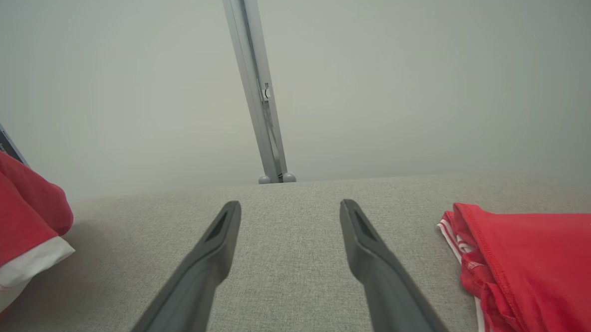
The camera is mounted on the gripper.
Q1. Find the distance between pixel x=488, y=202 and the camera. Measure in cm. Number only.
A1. 31.9

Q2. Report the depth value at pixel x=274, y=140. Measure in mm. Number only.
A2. 719

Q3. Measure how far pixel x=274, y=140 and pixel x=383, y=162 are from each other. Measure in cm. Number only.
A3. 31.0

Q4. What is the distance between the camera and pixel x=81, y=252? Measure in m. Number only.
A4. 0.323

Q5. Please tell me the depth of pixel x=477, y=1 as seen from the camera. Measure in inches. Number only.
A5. 19.5

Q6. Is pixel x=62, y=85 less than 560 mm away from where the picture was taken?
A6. nope

